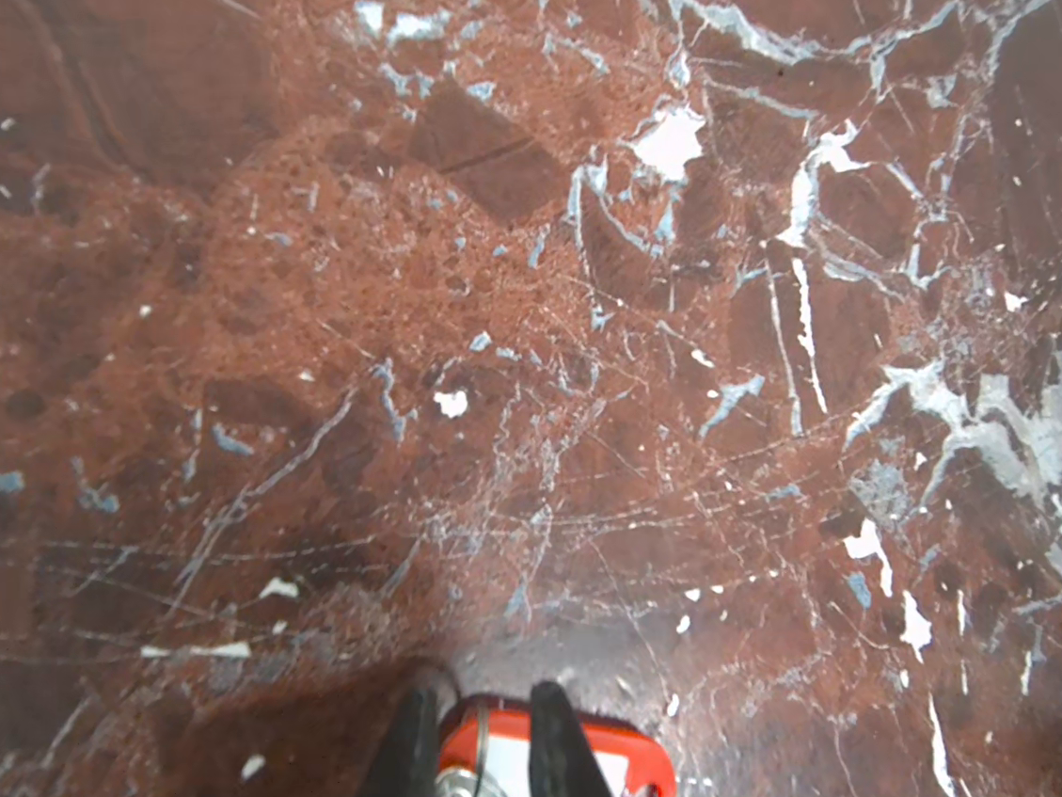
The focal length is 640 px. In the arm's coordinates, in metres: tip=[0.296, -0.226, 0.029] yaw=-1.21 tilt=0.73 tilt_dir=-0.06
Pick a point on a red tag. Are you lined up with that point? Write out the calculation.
Red tag: at (629, 768)
Going straight down, the gripper lands at: (437, 688)
Gap right in the picture ≈ 0.038 m
Gap up in the picture ≈ -0.016 m
Picture right, in the arm's axes = (cos(yaw), sin(yaw)) = (cos(-1.21), sin(-1.21)) = (0.353, -0.936)
Picture up, in the arm's axes = (-sin(yaw), cos(yaw)) = (0.936, 0.353)
Move = gap right × picture right + gap up × picture up = 0.038 × (0.353, -0.936) + (-0.016) × (0.936, 0.353) = (-0.002, -0.041) m
Goal = tip + move = (0.296, -0.226) + (-0.002, -0.041) = (0.294, -0.267) m
Distance to move = √((-0.002)² + (-0.041)²) = 0.041 m
Lined up (within 0.02 m)? 0.041 ≥ 0.02, so no
